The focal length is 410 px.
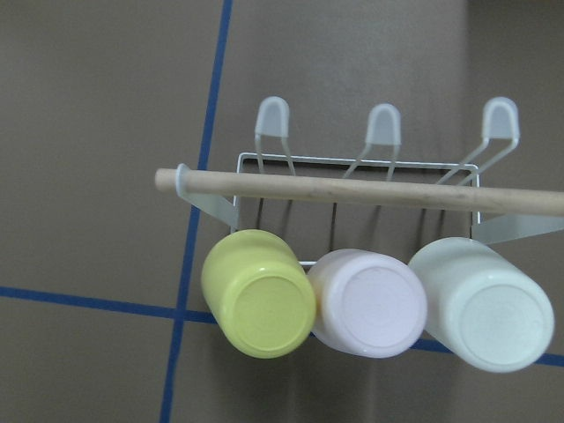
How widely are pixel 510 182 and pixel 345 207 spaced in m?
0.156

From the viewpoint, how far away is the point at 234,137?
0.434 m

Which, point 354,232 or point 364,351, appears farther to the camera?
point 354,232

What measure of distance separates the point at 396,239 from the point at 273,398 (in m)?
0.188

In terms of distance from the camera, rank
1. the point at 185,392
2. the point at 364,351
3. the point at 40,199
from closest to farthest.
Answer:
1. the point at 364,351
2. the point at 185,392
3. the point at 40,199

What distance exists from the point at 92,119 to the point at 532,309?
455 millimetres

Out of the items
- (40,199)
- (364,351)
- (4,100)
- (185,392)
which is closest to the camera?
(364,351)

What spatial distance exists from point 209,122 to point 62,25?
0.234m

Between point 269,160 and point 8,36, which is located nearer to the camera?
point 269,160

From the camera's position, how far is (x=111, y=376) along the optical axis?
403mm

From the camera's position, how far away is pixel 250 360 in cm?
38.7

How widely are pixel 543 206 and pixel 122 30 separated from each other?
472mm

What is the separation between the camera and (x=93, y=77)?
473 mm

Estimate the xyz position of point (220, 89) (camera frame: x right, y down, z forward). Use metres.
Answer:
(-0.068, -0.133, 0.448)

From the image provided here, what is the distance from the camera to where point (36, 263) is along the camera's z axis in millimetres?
438

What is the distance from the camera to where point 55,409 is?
0.404 meters

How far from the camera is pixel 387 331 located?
22.0 centimetres

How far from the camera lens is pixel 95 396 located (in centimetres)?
40.1

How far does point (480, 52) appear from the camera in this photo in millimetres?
415

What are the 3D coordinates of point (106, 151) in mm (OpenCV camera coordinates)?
(-196, -66, 453)

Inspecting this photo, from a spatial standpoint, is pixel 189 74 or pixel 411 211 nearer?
pixel 411 211

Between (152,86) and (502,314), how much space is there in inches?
16.13

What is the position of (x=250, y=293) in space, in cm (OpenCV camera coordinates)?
(-1.9, 4.9, 23.6)
